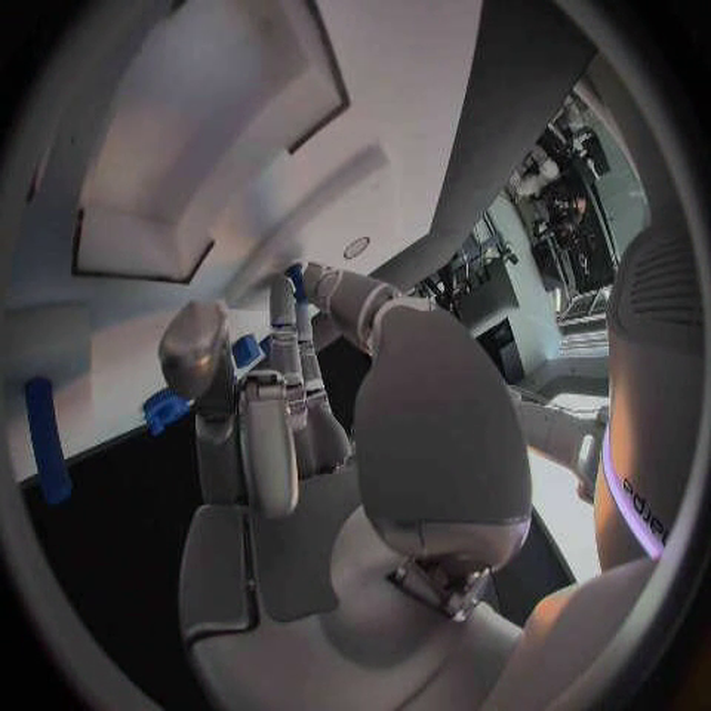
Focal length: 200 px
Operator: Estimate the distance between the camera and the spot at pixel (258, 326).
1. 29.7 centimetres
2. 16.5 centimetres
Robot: 2
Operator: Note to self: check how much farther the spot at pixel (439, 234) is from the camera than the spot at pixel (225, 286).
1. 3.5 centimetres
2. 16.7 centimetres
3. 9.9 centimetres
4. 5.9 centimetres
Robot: 2
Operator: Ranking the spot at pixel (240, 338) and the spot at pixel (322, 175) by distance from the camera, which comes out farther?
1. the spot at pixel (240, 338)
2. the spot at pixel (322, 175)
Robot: 1
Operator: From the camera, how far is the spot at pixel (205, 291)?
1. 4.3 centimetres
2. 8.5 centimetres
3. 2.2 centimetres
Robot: 2
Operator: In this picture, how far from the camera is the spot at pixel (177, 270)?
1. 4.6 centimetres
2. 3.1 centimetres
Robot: 1
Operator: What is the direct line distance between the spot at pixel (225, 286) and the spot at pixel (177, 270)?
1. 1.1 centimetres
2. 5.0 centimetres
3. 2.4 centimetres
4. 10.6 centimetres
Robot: 2
